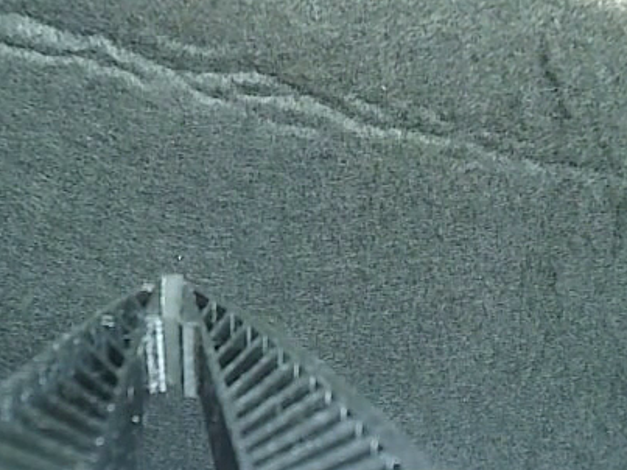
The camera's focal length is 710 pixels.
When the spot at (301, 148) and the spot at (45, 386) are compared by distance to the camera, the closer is the spot at (45, 386).
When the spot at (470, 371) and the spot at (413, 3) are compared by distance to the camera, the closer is the spot at (413, 3).
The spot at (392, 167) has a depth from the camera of 213 millimeters.
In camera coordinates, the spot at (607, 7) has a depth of 214 millimeters.
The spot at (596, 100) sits 221 millimeters from the camera.
